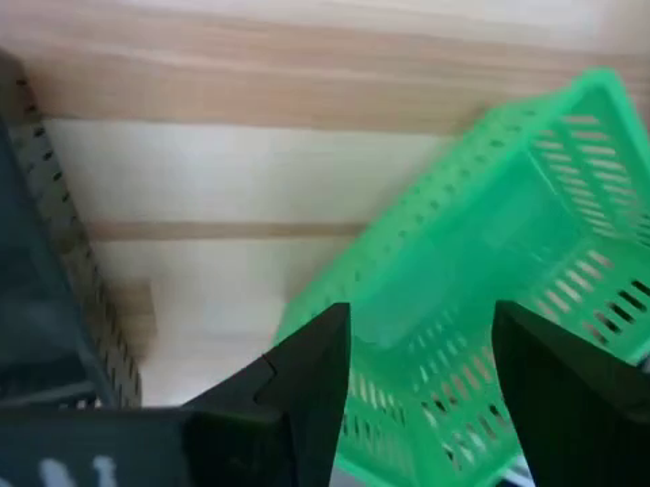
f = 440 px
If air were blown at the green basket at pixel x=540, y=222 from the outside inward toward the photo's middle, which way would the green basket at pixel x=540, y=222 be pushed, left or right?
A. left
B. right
A
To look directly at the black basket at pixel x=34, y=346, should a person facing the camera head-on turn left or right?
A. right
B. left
A
